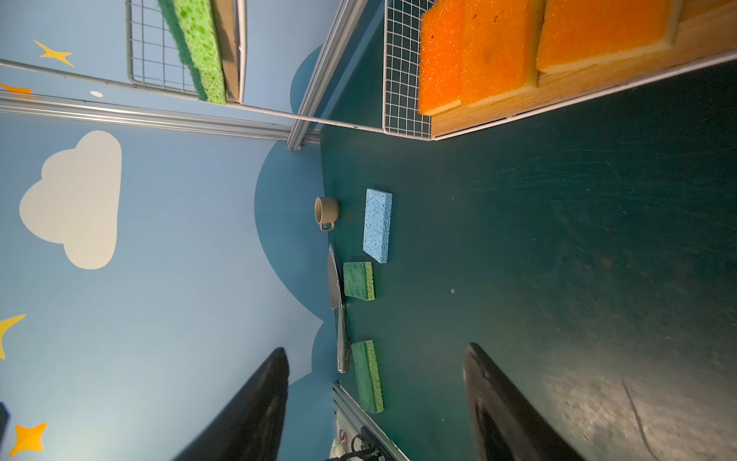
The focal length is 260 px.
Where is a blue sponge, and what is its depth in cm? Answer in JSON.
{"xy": [377, 219], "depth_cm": 47.7}
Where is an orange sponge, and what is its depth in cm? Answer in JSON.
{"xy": [592, 31], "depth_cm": 17.1}
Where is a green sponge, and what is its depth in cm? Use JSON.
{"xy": [362, 349], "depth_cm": 53.4}
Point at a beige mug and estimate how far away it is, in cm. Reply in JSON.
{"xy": [326, 205], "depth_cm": 66.9}
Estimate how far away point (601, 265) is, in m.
0.195
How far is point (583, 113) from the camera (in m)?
0.203
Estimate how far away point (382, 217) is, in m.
0.458
